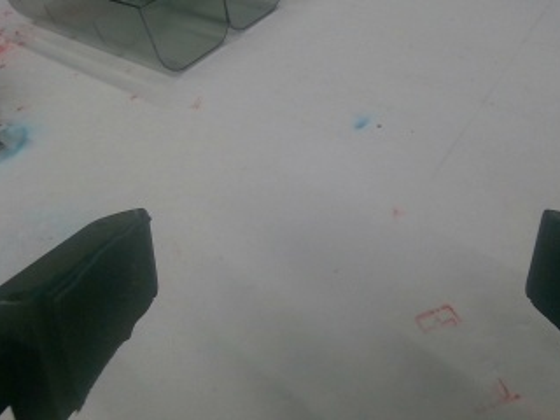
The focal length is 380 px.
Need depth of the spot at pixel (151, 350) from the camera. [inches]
about 5.1 in
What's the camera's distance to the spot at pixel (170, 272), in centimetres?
about 14.9 cm
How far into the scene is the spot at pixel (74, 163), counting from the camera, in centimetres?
about 20.1 cm
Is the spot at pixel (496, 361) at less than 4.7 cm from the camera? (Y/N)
N
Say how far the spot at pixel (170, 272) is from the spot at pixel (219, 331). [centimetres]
about 3.3 cm
